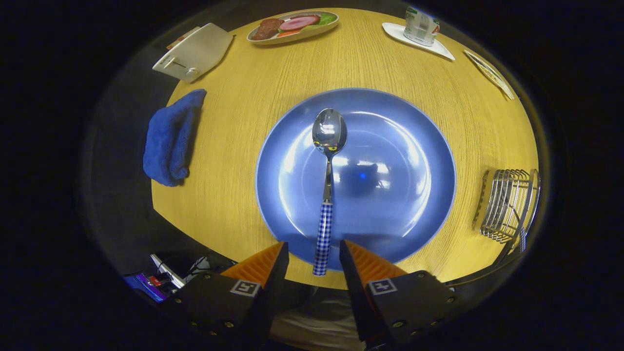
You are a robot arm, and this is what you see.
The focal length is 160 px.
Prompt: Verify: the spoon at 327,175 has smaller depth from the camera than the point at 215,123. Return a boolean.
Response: True

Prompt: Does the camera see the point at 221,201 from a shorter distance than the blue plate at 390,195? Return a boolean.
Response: False

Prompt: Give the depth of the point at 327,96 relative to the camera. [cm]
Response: Around 14.3 cm.

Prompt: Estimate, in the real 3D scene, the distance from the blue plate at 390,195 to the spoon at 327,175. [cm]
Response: Around 7.1 cm.

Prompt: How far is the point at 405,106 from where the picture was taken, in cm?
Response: Around 12.4 cm.

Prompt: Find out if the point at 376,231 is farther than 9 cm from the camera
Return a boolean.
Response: True

